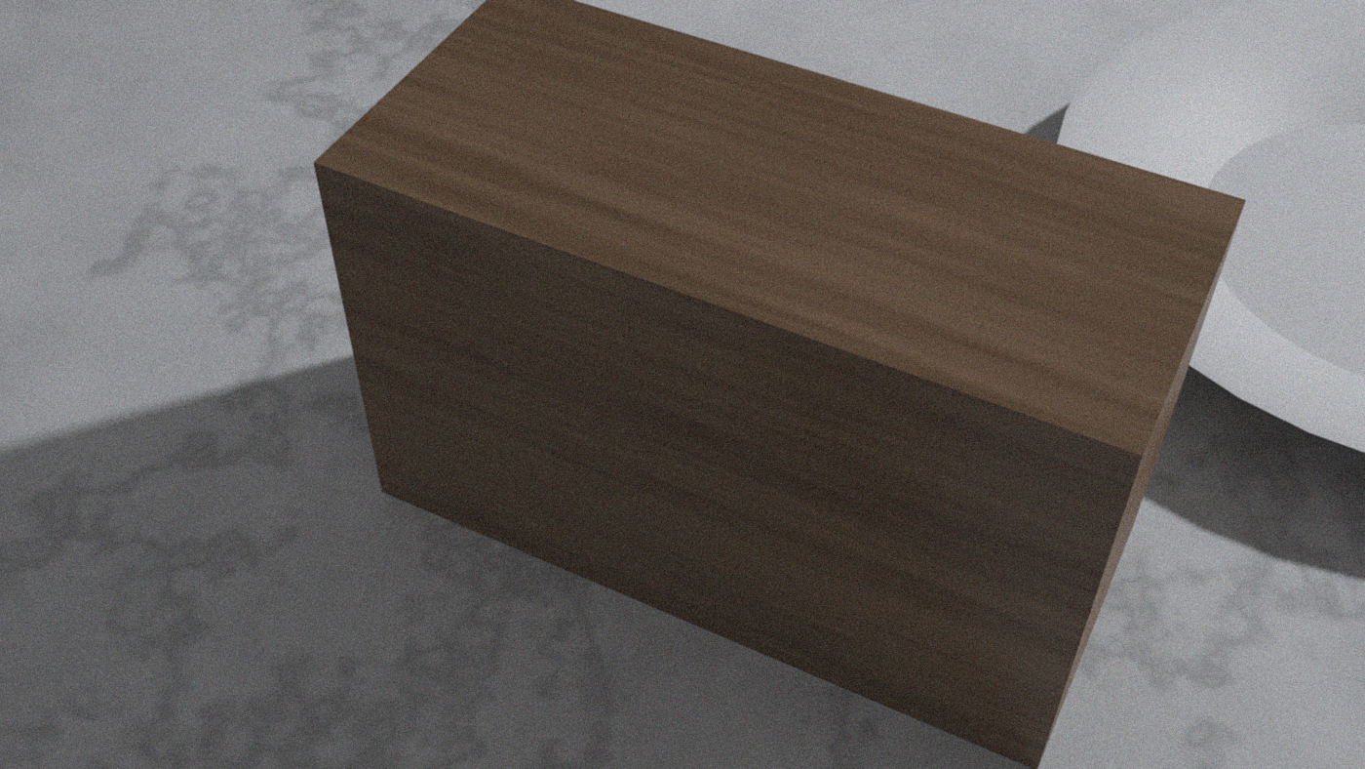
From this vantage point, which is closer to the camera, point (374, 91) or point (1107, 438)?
point (1107, 438)

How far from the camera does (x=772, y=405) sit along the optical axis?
243 millimetres

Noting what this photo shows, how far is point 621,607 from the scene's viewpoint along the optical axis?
299 millimetres

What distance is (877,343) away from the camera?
0.750 ft

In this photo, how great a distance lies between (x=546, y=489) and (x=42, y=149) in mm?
187

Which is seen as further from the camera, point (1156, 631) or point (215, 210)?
point (215, 210)

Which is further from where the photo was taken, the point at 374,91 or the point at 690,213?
the point at 374,91

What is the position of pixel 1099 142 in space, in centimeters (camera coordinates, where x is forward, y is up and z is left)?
(37.2, 5.7, -9.9)

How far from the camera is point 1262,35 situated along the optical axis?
0.404m

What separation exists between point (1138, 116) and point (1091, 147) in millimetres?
22

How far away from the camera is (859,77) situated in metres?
0.416

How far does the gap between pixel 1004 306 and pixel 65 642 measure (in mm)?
183

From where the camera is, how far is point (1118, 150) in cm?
37.3

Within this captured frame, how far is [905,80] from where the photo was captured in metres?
0.415

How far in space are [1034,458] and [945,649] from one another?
2.09 inches

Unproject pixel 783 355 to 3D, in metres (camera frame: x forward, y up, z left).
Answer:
(0.234, 0.004, -0.015)

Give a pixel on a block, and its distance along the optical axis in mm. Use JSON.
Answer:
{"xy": [771, 348], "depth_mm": 234}

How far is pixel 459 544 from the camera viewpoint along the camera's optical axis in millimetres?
309
